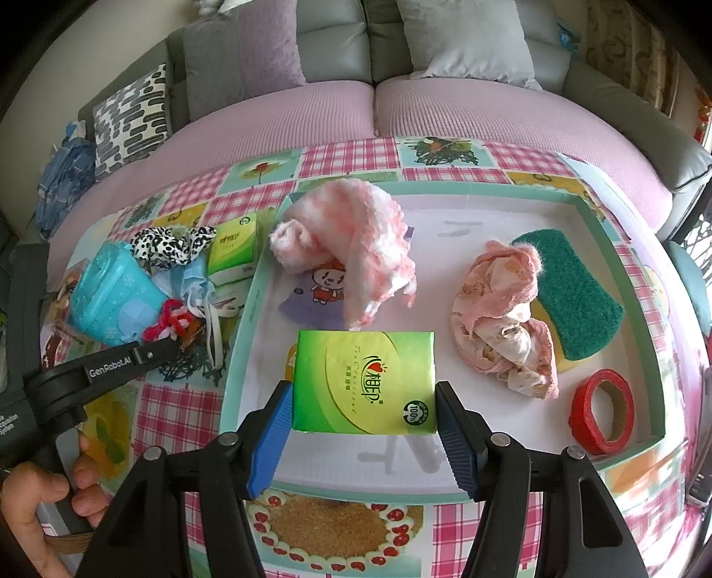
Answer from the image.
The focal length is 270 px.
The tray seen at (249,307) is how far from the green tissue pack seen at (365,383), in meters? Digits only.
0.106

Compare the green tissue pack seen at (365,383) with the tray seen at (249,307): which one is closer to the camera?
green tissue pack

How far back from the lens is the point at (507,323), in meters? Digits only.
0.128

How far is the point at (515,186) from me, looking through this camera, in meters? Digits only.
0.198

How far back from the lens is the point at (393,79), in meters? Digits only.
0.591

